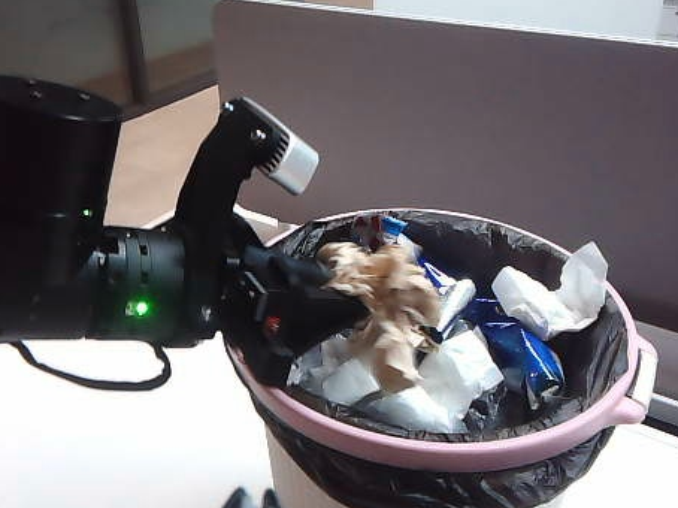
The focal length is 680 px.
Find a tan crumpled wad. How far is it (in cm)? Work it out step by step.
Position in the image: (386, 302)
Endpoints: (369, 249), (416, 386)
Apparent span = √((416 - 369)² + (386 - 249)²) = 145 px
Physical span ≈ 8.8 cm
Depth = focal length × physical span / apparent span = 680 × 8.8 / 145 = 41.3 cm
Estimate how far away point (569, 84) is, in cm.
70.4
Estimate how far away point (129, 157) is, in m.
3.28
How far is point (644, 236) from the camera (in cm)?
73.2
